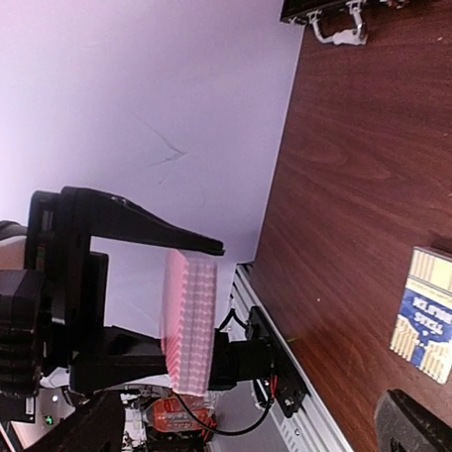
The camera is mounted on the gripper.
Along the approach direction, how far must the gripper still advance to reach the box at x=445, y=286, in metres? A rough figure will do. 0.12 metres.
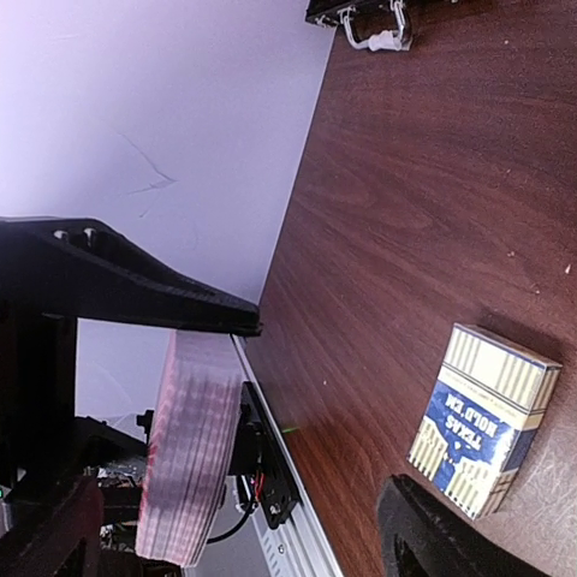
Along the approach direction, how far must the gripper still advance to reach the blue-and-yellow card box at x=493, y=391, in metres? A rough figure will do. 0.07 metres.
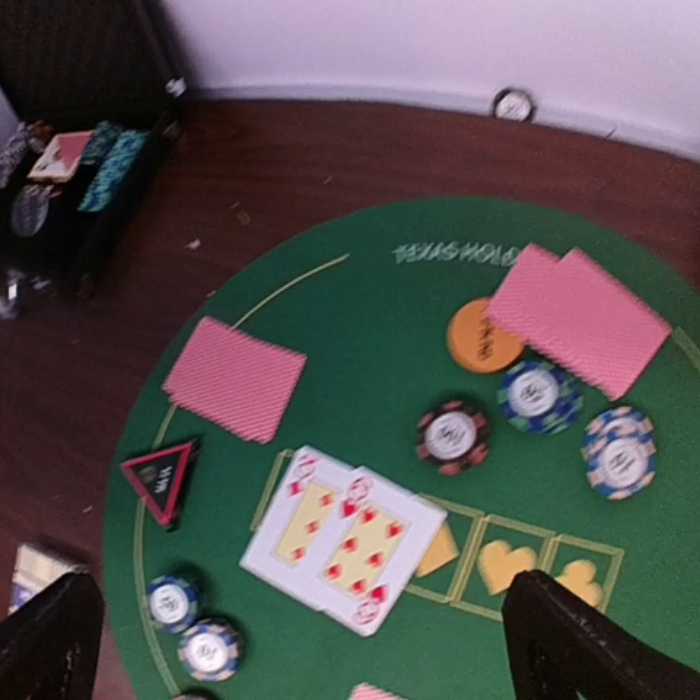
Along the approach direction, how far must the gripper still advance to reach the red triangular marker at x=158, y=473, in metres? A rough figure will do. 0.21 metres.
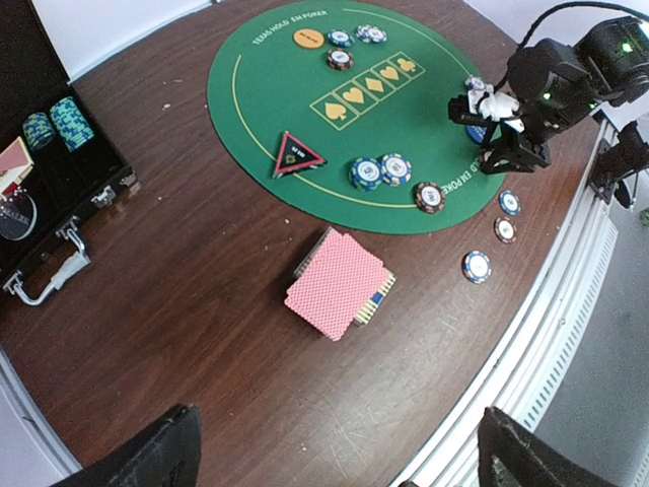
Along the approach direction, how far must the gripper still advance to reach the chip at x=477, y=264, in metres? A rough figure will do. 0.30 metres.
